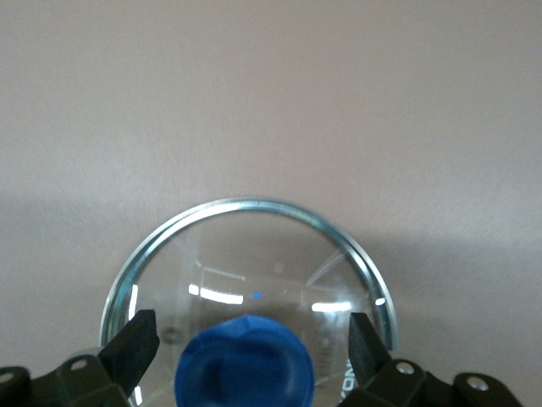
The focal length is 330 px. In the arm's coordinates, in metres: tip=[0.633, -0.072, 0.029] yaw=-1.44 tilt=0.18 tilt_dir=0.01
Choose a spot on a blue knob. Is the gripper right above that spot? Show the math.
Blue knob: at (245, 365)
Spot straight below the gripper: (253, 331)
Offset right in the picture ≈ -0.003 m
Offset up in the picture ≈ -0.011 m
Picture right, in the arm's axes = (cos(yaw), sin(yaw)) = (cos(-1.44), sin(-1.44)) = (0.130, -0.991)
Picture up, in the arm's axes = (-sin(yaw), cos(yaw)) = (0.991, 0.130)
Move = offset right × picture right + offset up × picture up = -0.003 × (0.130, -0.991) + (-0.011) × (0.991, 0.130) = (-0.011, 0.002) m
Target = tip + move = (0.633, -0.072) + (-0.011, 0.002) = (0.622, -0.070) m
Length of the move = √((-0.011)² + 0.002²) = 0.011 m
Lined up (within 0.02 m)? 0.011 < 0.02, so yes
